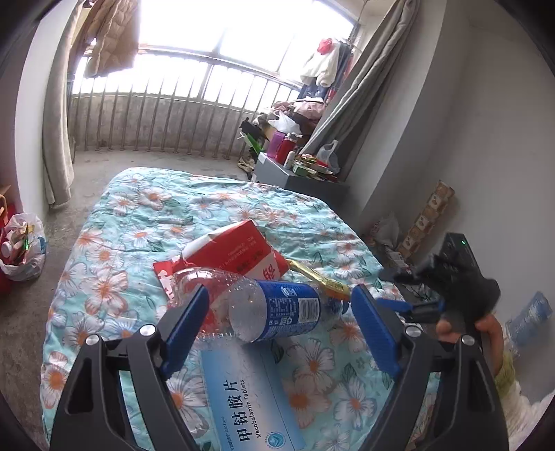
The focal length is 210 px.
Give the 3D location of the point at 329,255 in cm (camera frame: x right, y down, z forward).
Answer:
(10.2, 4.3, 41.3)

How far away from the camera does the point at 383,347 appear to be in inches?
2.89

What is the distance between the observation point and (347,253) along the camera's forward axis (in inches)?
17.12

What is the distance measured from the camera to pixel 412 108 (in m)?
1.035

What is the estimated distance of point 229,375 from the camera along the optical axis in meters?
0.154

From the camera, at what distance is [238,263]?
0.792 feet

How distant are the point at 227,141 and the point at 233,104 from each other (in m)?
0.422

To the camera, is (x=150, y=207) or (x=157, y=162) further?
(x=157, y=162)

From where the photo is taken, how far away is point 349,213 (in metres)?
1.560

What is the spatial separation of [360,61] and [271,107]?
0.942 meters

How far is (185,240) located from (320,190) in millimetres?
1093

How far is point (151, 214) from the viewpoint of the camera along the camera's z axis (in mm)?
331

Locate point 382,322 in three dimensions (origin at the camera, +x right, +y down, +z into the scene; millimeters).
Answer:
(46, 39, 80)

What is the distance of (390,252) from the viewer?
1.456 metres

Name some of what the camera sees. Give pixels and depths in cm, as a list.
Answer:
- grey cabinet (302, 180): 116.2 cm
- red carton (236, 250): 24.5 cm
- yellow snack wrapper (323, 279): 23.8 cm
- blue label (284, 309): 18.1 cm
- flowered quilt (167, 208): 35.3 cm
- light-blue tablet box (250, 399): 14.1 cm

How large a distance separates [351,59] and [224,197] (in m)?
2.012

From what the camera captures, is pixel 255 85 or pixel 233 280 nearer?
pixel 233 280

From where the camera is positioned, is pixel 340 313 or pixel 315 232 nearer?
pixel 340 313
